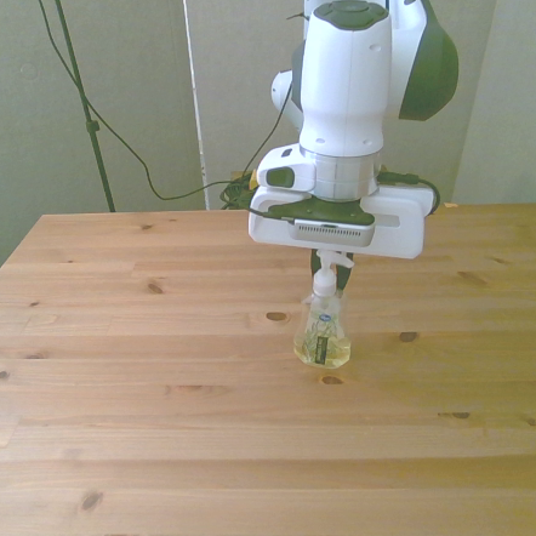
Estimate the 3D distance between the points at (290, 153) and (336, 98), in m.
0.100
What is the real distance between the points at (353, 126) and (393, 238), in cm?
13.9
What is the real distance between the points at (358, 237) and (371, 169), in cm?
8.5
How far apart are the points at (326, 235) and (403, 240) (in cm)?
8.3
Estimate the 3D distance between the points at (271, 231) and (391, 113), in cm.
18.9
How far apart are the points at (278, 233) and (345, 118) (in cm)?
16.2
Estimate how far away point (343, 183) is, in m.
0.481
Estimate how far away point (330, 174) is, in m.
0.478
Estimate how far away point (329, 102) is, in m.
0.444
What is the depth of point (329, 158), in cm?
47.0
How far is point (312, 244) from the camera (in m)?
0.554
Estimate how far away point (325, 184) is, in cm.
48.6
